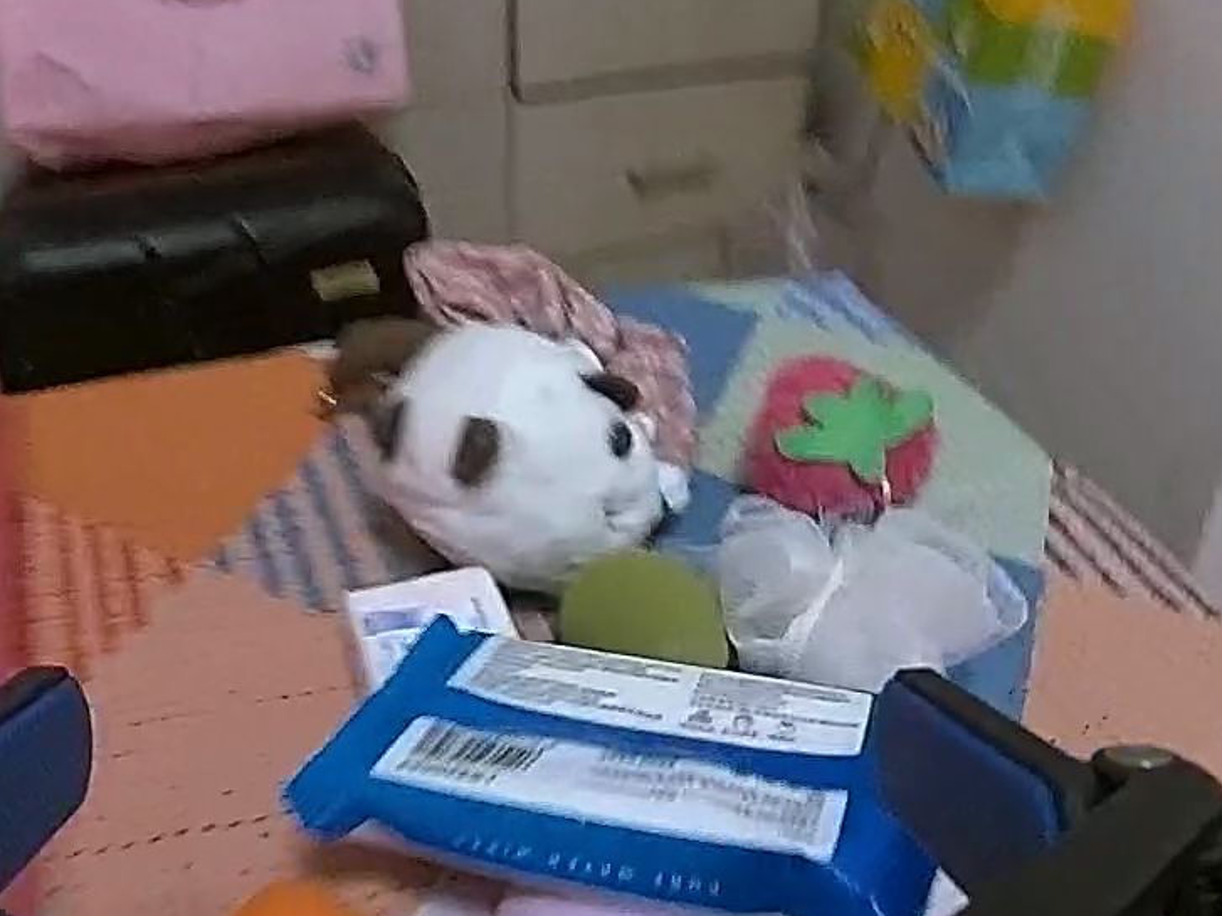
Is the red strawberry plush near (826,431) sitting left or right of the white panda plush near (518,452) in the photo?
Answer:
right
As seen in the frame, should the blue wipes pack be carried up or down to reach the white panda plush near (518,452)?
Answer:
up
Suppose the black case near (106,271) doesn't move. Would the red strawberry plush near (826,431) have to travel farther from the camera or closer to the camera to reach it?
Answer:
farther
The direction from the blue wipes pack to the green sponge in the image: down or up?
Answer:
up
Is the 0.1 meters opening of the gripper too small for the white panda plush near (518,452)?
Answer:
No
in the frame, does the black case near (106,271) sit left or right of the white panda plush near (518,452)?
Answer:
left
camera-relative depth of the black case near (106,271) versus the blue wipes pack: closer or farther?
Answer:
farther
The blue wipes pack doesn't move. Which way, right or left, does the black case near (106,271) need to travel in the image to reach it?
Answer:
right
